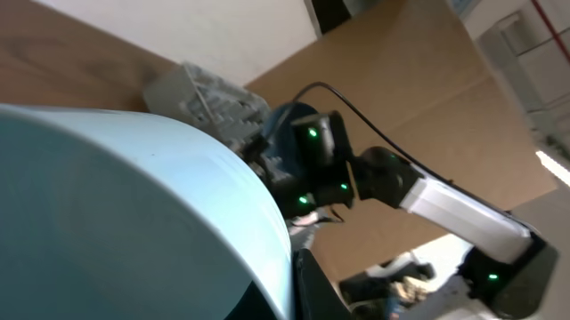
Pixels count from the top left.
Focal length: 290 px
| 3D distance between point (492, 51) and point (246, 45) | 273 cm |
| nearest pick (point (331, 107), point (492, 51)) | point (331, 107) |
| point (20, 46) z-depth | 35 cm |
